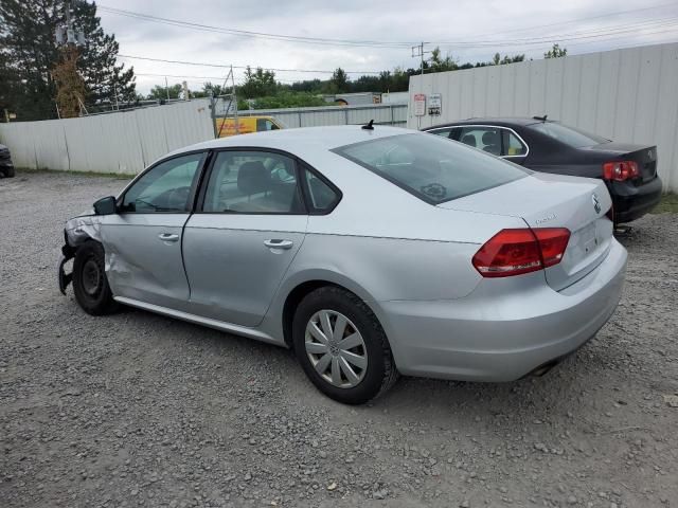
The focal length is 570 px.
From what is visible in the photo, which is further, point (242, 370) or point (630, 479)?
point (242, 370)

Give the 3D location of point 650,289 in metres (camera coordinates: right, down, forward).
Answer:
(2.63, 0.30, 4.83)

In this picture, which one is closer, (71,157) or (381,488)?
(381,488)

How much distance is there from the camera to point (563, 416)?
10.1ft

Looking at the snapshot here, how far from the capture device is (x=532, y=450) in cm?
283

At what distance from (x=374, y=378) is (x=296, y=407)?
1.91ft

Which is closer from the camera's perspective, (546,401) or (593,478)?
(593,478)

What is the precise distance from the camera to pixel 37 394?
3.74 meters

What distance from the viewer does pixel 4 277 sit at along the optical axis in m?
6.82

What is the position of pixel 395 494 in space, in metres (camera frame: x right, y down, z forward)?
(0.26, 1.09, 2.59)

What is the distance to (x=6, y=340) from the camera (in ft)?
15.4

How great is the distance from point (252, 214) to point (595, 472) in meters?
2.34

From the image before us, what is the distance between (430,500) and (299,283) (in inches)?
52.2

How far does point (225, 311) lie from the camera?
3779mm

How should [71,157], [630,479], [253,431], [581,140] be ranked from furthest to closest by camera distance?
[71,157], [581,140], [253,431], [630,479]

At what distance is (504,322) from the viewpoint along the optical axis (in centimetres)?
258

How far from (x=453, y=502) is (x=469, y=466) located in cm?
27

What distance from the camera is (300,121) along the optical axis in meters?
25.8

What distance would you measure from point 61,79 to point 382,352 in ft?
139

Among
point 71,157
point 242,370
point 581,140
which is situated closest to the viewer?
point 242,370

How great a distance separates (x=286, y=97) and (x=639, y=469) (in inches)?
1727

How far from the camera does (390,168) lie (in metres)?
3.23

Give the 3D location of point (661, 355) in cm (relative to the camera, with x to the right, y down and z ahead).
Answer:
(206, 65, 365)
